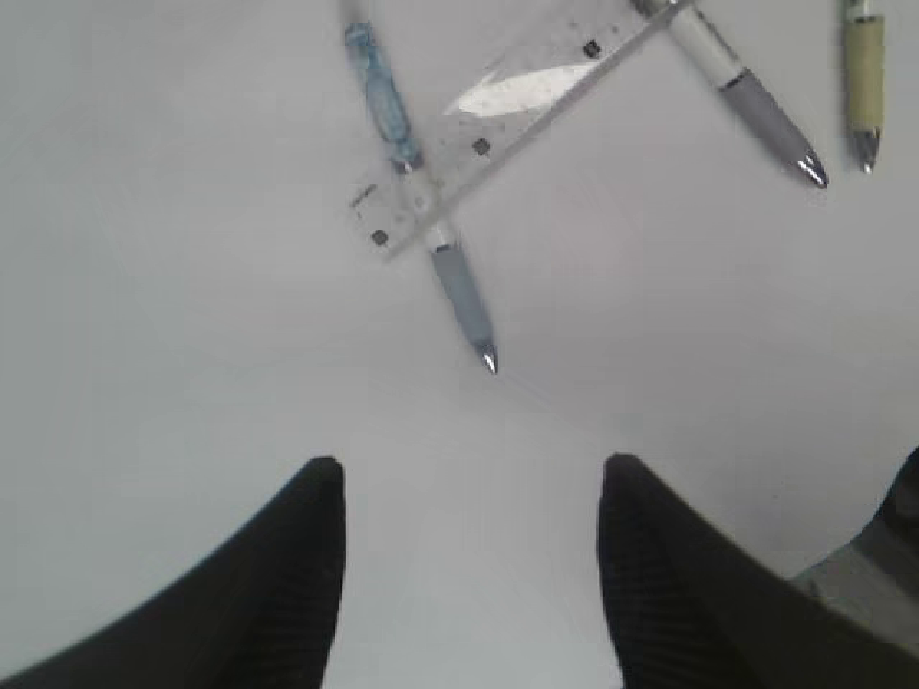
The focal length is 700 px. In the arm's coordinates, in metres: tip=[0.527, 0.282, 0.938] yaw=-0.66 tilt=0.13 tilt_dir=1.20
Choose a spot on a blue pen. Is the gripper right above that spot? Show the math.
Blue pen: pixel (463, 286)
Where the gripper would land: (484, 304)
Error right in the picture ≈ -0.008 m
Error up in the picture ≈ 0.007 m
Picture right, in the arm's axes = (cos(yaw), sin(yaw)) = (cos(-0.66), sin(-0.66)) = (0.790, -0.613)
Picture up, in the arm's axes = (-sin(yaw), cos(yaw)) = (0.613, 0.790)
Move = error right · picture right + error up · picture up = -0.008 · (0.790, -0.613) + 0.007 · (0.613, 0.790) = (-0.002, 0.010) m
Goal = tip + move = (0.527, 0.282) + (-0.002, 0.010) = (0.525, 0.292) m
Distance to move = √((-0.002)² + 0.010²) = 0.010 m
Lined up (within 0.02 m)? 0.010 < 0.02, so yes
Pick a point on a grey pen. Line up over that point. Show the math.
Grey pen: pixel (747, 98)
Where the gripper would land: (484, 304)
Error right in the picture ≈ 0.092 m
Error up in the picture ≈ 0.077 m
Picture right, in the arm's axes = (cos(yaw), sin(yaw)) = (cos(-0.66), sin(-0.66)) = (0.790, -0.613)
Picture up, in the arm's axes = (-sin(yaw), cos(yaw)) = (0.613, 0.790)
Move = error right · picture right + error up · picture up = 0.092 · (0.790, -0.613) + 0.077 · (0.613, 0.790) = (0.120, 0.004) m
Goal = tip + move = (0.527, 0.282) + (0.120, 0.004) = (0.647, 0.286) m
Distance to move = √(0.120² + 0.004²) = 0.120 m
Lined up before moving (within 0.02 m)? 0.120 ≥ 0.02, so no
